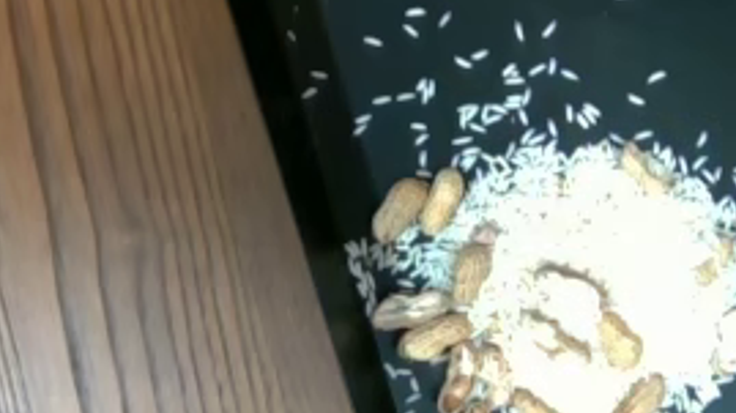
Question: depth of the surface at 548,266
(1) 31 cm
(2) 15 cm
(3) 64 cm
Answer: 1

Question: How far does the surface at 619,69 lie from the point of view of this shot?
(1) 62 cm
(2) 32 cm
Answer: 2

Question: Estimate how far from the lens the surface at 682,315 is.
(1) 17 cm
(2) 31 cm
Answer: 2

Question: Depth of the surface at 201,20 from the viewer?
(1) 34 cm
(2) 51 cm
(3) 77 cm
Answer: 1

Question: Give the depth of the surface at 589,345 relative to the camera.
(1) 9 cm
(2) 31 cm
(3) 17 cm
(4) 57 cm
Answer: 2

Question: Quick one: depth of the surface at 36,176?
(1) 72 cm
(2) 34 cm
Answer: 2

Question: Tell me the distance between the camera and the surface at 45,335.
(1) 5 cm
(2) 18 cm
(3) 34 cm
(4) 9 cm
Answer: 3

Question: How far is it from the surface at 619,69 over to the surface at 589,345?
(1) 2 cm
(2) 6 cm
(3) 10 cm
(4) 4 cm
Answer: 3

